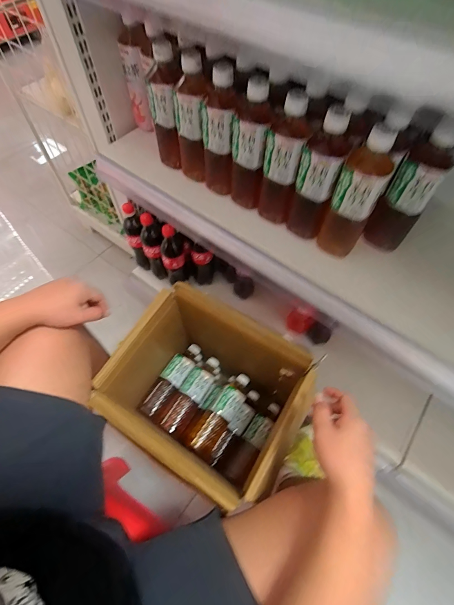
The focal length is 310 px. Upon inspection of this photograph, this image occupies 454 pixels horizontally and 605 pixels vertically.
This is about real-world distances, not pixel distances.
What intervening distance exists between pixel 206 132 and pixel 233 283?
19.01 inches

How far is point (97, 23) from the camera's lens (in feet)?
1.805

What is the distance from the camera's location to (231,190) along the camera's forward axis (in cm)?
59.0

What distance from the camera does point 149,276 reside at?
997 millimetres

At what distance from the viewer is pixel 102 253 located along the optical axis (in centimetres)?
120.9

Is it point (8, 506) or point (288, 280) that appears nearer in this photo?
point (8, 506)

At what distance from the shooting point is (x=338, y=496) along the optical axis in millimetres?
335

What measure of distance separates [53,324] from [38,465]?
190 mm

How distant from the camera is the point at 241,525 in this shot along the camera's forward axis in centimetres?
43.1

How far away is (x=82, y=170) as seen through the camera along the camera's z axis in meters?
0.965

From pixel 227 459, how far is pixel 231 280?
1.585ft

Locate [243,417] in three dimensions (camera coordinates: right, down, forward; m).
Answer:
(0.042, 0.283, 0.774)

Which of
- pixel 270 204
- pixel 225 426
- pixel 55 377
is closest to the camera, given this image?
pixel 55 377

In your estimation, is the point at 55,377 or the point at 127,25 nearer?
the point at 55,377

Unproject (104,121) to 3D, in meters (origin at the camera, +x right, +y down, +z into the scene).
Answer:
(-0.267, -0.394, 0.682)

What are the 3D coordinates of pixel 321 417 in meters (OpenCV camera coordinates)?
(0.120, 0.147, 0.398)

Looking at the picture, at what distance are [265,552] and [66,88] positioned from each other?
3.054 feet

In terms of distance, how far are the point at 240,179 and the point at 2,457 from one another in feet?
1.785

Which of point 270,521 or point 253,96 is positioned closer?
point 270,521

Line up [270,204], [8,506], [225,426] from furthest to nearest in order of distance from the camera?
[225,426], [270,204], [8,506]

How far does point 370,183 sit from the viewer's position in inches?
15.86

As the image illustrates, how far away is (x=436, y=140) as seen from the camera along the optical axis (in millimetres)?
388

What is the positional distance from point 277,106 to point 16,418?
0.568m
